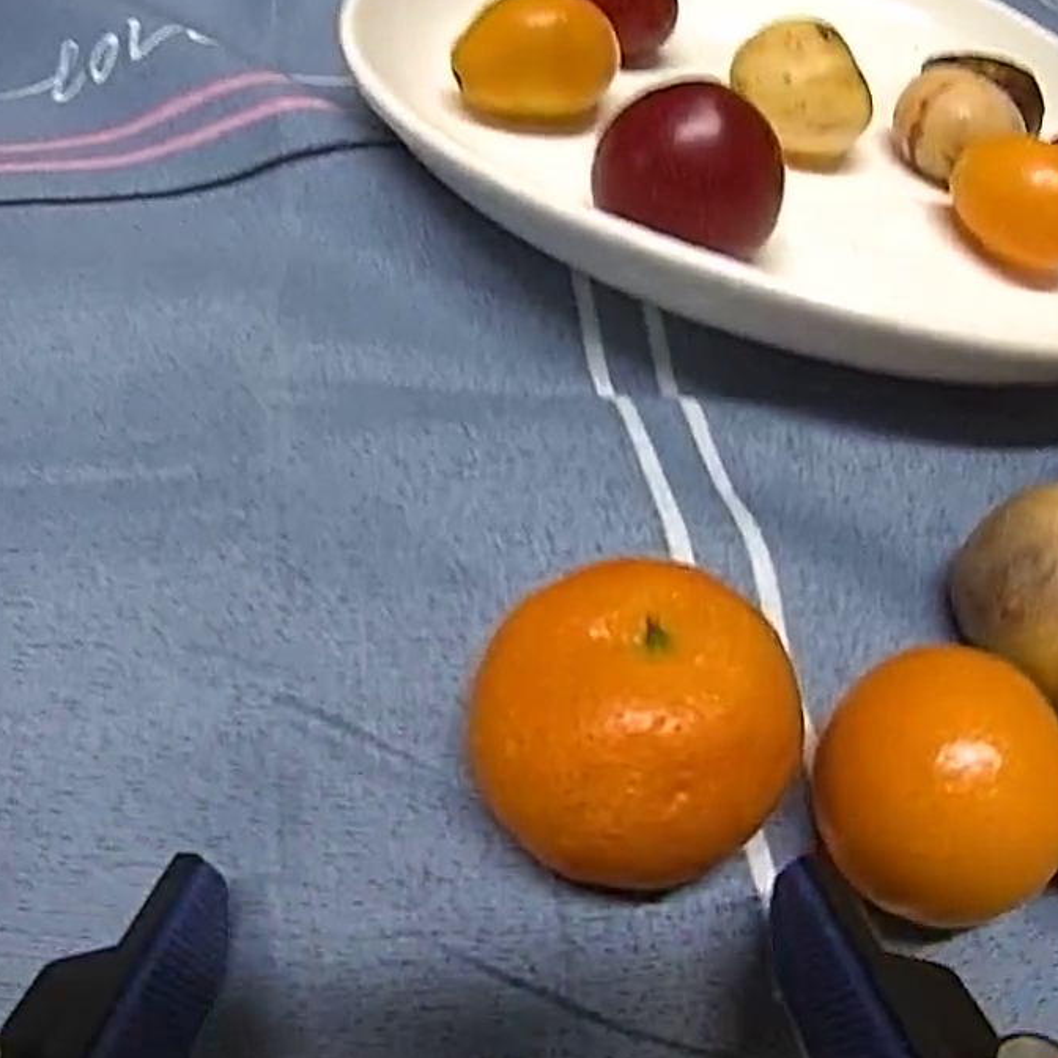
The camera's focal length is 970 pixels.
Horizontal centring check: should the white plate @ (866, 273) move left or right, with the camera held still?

Left

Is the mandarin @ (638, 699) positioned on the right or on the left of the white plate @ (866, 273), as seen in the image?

Left

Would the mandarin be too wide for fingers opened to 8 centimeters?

Nope

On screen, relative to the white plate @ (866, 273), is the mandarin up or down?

Down

